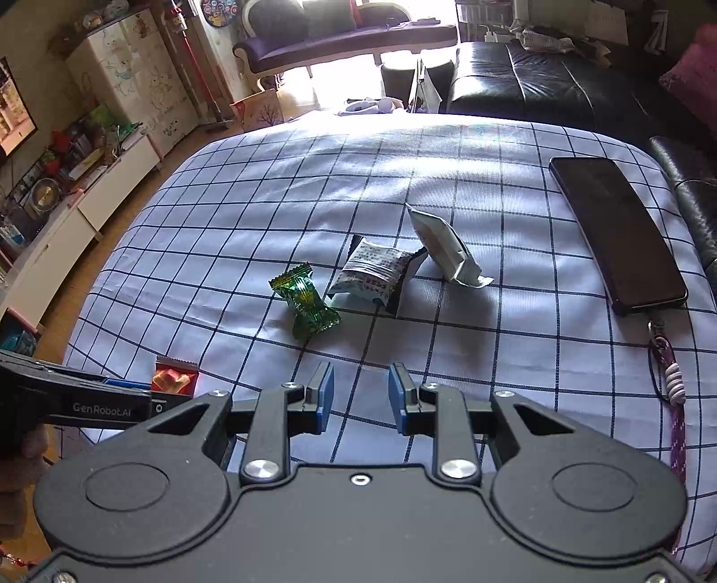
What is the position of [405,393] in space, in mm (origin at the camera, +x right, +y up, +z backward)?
(13, -31, -100)

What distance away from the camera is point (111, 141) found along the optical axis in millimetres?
1602

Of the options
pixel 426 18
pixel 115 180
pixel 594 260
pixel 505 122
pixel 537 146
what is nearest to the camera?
pixel 594 260

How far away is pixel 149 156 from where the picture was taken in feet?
6.148

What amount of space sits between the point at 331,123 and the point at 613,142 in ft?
1.145

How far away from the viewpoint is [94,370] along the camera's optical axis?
0.824 ft

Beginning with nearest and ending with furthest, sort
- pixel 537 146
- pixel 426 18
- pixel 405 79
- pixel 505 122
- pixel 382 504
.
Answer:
pixel 382 504 < pixel 537 146 < pixel 505 122 < pixel 405 79 < pixel 426 18

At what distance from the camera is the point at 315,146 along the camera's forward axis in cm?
35.7

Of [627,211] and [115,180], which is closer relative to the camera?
[627,211]

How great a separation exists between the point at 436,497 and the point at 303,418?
0.055m

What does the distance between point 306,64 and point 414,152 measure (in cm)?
239.9

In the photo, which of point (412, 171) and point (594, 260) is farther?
point (412, 171)

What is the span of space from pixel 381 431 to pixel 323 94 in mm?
2712

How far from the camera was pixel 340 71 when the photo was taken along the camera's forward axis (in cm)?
246.6

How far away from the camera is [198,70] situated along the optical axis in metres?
1.910

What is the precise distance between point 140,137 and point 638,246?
2.585 meters

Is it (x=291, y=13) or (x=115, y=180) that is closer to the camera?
(x=115, y=180)

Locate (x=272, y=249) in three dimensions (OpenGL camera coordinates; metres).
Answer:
(-0.079, 0.038, -0.284)

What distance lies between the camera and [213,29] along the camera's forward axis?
1.769 meters

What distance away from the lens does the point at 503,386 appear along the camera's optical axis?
0.594ft

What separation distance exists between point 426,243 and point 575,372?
0.133m

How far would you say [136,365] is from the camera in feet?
0.801

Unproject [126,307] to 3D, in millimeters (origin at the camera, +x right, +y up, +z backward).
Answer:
(-247, -15, -288)
